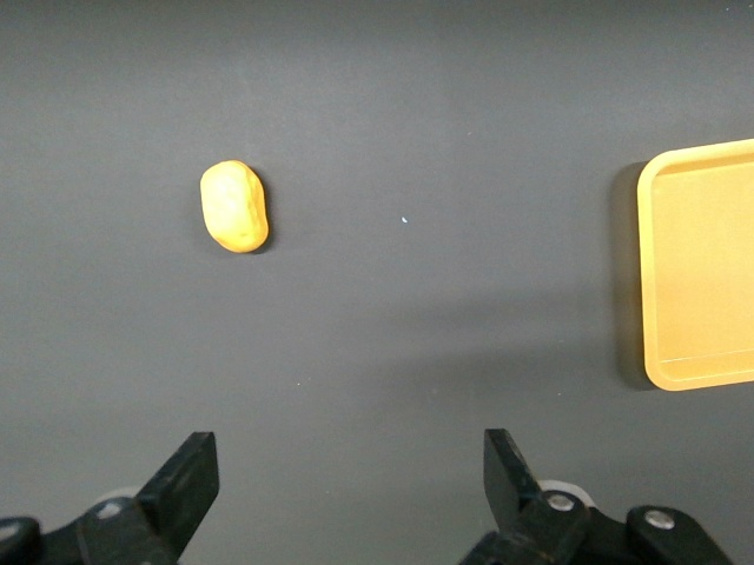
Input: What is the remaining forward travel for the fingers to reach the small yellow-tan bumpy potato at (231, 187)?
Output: 297 millimeters
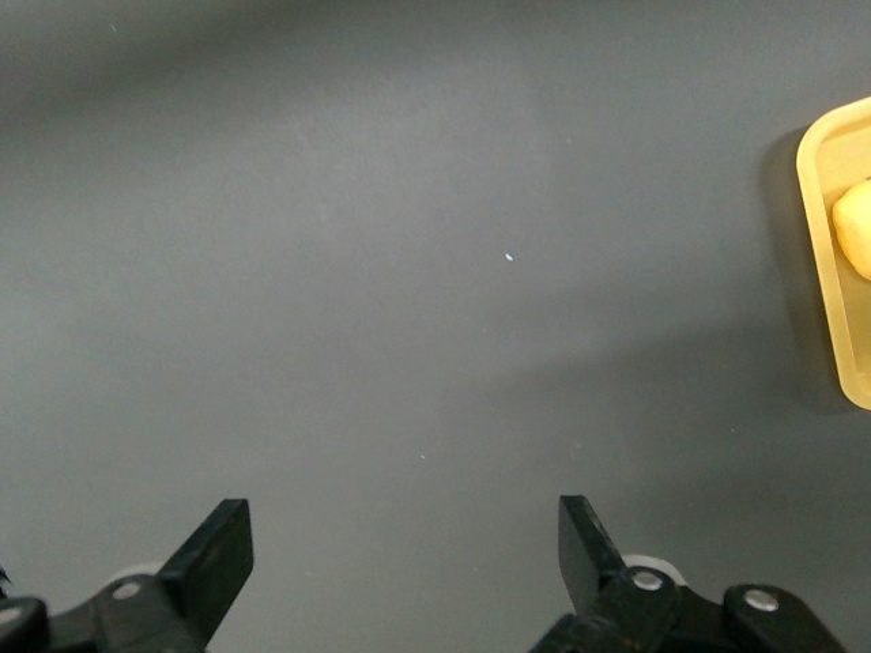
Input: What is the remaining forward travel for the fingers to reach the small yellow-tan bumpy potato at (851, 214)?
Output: 263 millimeters
